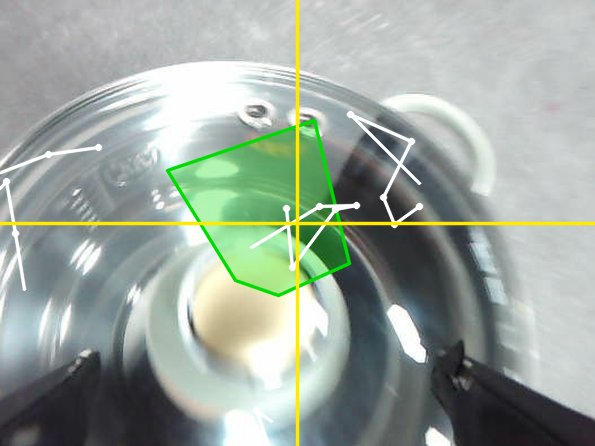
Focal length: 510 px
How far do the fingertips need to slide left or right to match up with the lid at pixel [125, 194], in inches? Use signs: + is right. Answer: -2.9
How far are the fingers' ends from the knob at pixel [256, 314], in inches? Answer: 1.2
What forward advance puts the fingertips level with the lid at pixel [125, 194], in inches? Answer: 5.6
